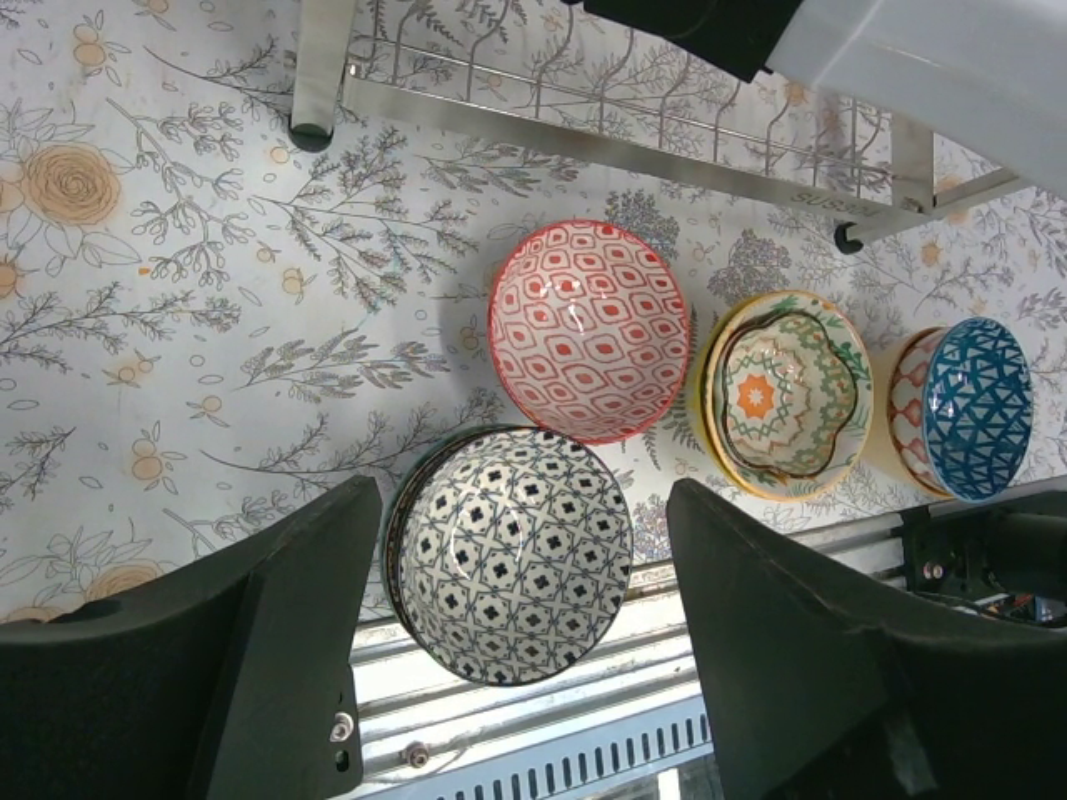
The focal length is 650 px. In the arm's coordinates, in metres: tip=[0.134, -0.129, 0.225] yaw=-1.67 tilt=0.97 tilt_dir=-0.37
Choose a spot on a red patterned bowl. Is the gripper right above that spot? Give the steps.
Red patterned bowl: at (587, 307)
Going straight down, the gripper lands at: (382, 459)
Gap right in the picture ≈ 0.116 m
Gap up in the picture ≈ 0.089 m
Picture right, in the arm's axes = (cos(yaw), sin(yaw)) = (cos(-1.67), sin(-1.67)) = (-0.099, -0.995)
Picture up, in the arm's axes = (-sin(yaw), cos(yaw)) = (0.995, -0.099)
Move = gap right · picture right + gap up · picture up = 0.116 · (-0.099, -0.995) + 0.089 · (0.995, -0.099) = (0.077, -0.124) m
New position = tip + move = (0.134, -0.129) + (0.077, -0.124) = (0.211, -0.253) m
Length of the move = √(0.077² + (-0.124)²) = 0.146 m
Lined up (within 0.02 m)? 0.146 ≥ 0.02, so no
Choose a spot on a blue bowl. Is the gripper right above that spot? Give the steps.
Blue bowl: at (976, 392)
Going straight down, the gripper lands at: (382, 459)
Gap right in the picture ≈ 0.392 m
Gap up in the picture ≈ 0.043 m
Picture right, in the arm's axes = (cos(yaw), sin(yaw)) = (cos(-1.67), sin(-1.67)) = (-0.099, -0.995)
Picture up, in the arm's axes = (-sin(yaw), cos(yaw)) = (0.995, -0.099)
Move = gap right · picture right + gap up · picture up = 0.392 · (-0.099, -0.995) + 0.043 · (0.995, -0.099) = (0.004, -0.394) m
New position = tip + move = (0.134, -0.129) + (0.004, -0.394) = (0.138, -0.523) m
Length of the move = √(0.004² + (-0.394)²) = 0.394 m
Lined up (within 0.02 m)? 0.394 ≥ 0.02, so no
